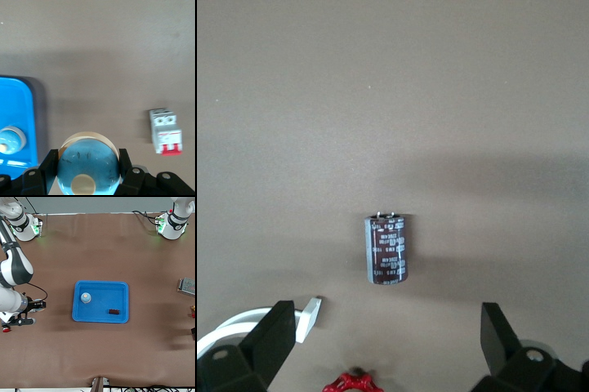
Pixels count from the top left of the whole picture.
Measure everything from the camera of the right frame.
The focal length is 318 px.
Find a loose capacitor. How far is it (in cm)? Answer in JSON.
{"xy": [386, 249], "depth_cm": 21.7}
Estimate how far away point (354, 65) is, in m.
0.23
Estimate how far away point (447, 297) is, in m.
0.24
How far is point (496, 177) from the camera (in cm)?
23.2
